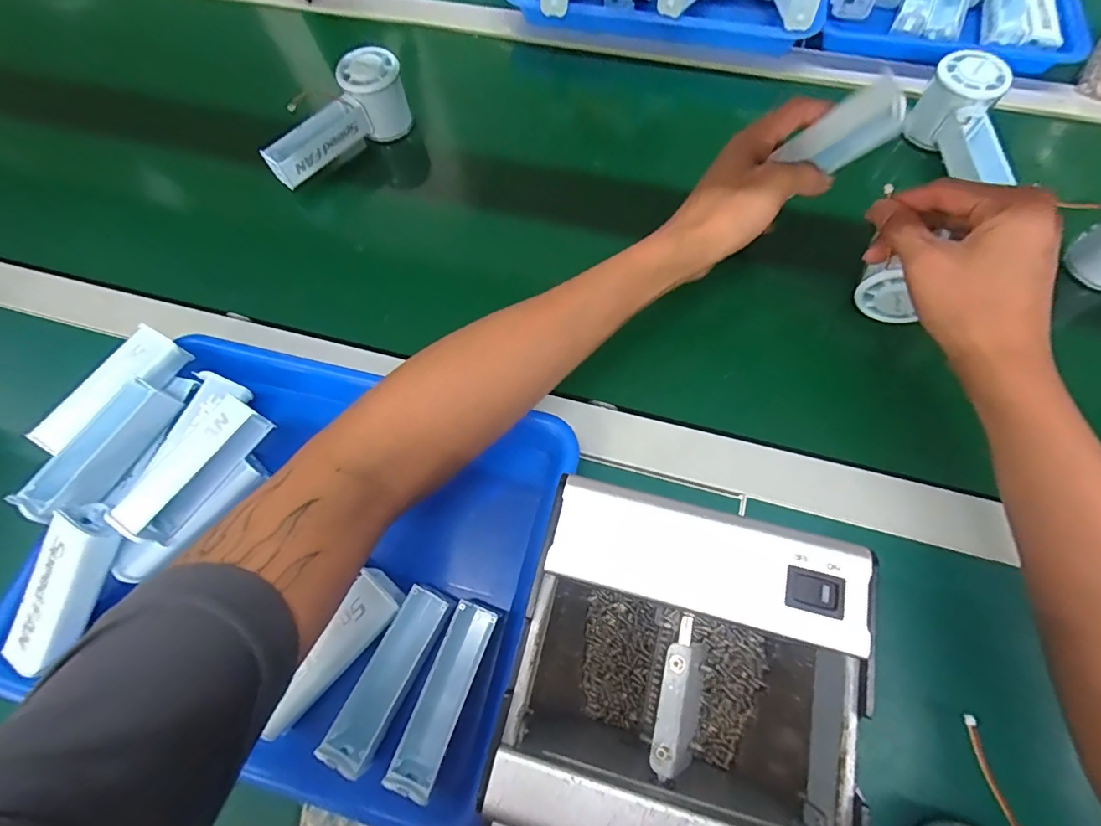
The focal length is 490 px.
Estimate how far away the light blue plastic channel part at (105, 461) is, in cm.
32.9
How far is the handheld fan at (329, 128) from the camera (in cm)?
46.0
